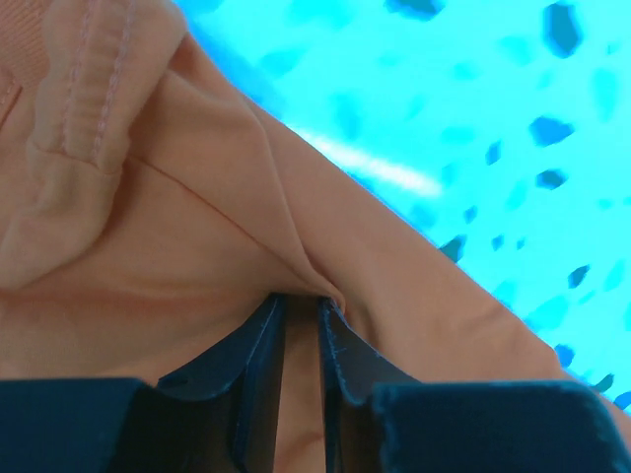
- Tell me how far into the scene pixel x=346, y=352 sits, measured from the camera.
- about 0.090 m
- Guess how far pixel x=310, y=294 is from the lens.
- about 0.144 m
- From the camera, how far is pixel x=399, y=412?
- about 0.038 m
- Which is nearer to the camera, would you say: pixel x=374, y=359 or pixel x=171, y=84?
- pixel x=374, y=359
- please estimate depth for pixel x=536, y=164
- about 0.160 m
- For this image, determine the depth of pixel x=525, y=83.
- about 0.150 m
